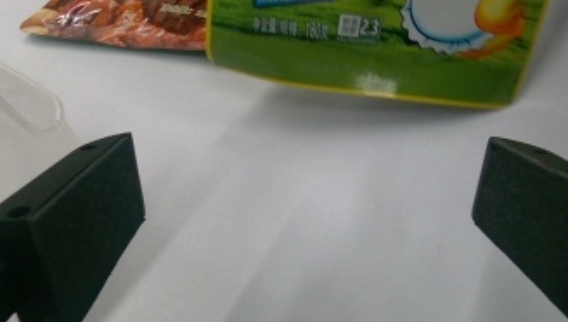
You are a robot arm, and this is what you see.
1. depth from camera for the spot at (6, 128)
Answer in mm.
110 millimeters
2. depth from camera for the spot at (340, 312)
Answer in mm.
135 millimeters
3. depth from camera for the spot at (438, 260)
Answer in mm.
143 millimeters
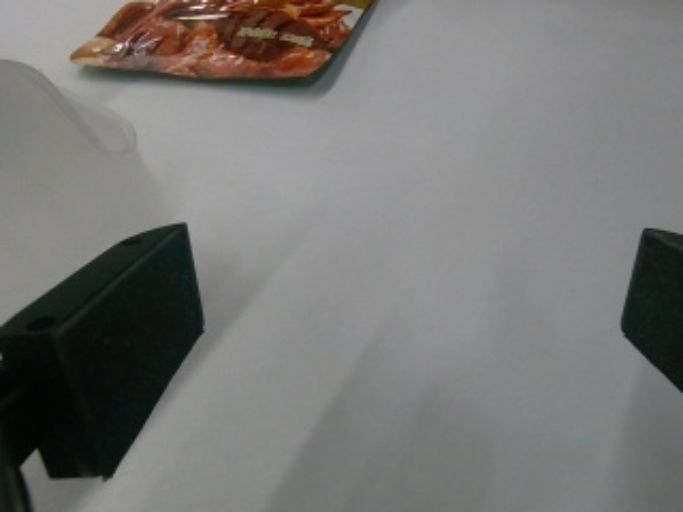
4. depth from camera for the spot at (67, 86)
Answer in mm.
280 millimeters
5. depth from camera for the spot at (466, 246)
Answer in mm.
167 millimeters
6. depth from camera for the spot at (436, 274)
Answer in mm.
162 millimeters
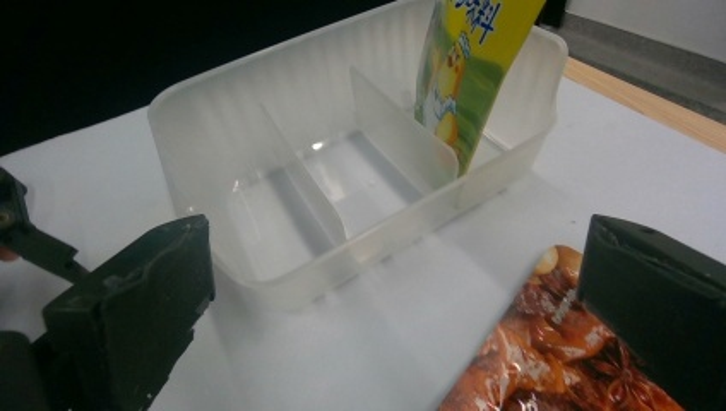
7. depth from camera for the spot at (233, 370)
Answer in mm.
210 millimeters
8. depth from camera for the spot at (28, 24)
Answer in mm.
795 millimeters
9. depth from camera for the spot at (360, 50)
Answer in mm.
289 millimeters
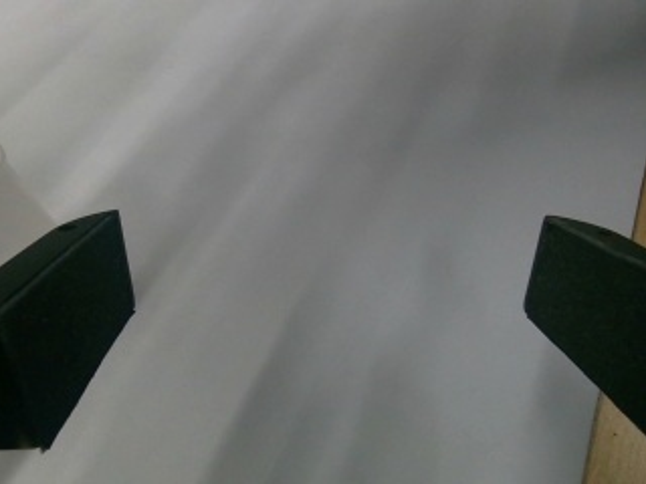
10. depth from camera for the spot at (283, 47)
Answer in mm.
237 millimeters
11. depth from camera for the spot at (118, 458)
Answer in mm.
128 millimeters
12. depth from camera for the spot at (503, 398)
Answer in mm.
125 millimeters
